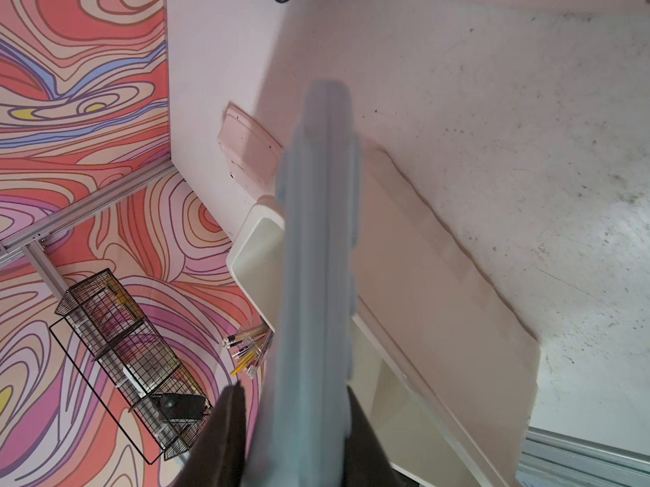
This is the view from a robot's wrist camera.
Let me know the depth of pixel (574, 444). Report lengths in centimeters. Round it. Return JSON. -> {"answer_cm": 36}
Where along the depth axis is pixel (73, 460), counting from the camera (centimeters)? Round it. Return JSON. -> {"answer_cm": 56}
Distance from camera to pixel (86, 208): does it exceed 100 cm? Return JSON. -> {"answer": false}
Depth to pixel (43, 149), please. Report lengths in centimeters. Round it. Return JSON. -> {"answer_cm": 49}
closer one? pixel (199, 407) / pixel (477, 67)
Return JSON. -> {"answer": "pixel (477, 67)"}
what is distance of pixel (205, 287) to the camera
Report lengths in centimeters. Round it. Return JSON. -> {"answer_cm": 77}
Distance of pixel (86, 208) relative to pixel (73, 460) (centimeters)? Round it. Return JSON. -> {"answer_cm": 51}
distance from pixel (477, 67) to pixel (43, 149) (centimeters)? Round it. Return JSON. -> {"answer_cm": 68}
